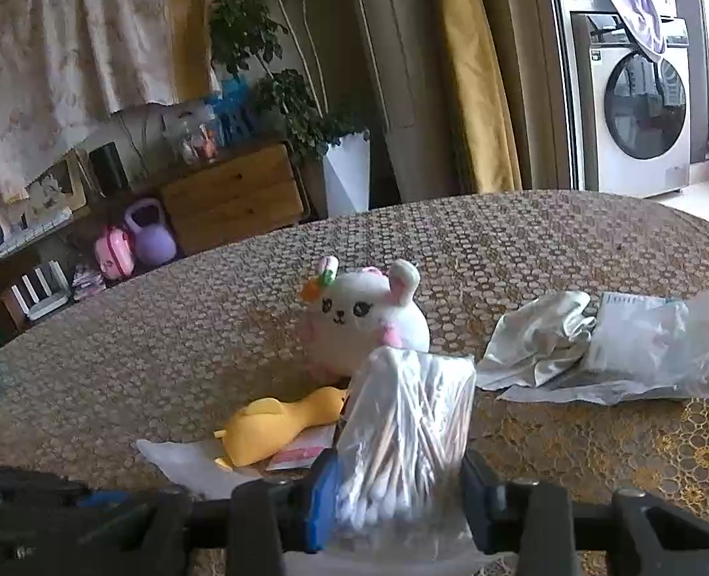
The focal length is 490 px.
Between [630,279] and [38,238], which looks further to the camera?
[38,238]

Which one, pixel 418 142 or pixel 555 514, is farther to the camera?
pixel 418 142

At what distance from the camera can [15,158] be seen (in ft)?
5.55

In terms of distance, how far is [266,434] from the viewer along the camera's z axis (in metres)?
0.35

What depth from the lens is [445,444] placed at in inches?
5.24

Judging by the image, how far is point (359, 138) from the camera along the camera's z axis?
1893mm

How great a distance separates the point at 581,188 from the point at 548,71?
0.48 m

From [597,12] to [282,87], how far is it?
125.8 cm

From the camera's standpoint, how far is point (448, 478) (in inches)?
4.98

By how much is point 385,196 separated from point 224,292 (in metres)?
1.60

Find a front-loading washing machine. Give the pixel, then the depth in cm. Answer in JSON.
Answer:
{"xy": [636, 103], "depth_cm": 164.2}

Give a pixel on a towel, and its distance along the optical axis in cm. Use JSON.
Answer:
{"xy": [636, 5], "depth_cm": 145.4}

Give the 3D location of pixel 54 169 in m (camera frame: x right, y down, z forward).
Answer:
(-1.357, -0.570, 1.858)

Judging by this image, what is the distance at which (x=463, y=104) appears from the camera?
1616 millimetres

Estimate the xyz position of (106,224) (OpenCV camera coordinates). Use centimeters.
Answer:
(-104.7, -28.9, 185.9)

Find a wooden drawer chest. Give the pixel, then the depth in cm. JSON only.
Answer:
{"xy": [234, 198], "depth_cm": 181.8}

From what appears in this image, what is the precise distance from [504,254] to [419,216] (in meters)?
0.20

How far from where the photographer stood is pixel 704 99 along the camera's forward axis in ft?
5.76

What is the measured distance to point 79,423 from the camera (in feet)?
1.54

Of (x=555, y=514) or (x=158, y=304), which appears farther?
(x=158, y=304)
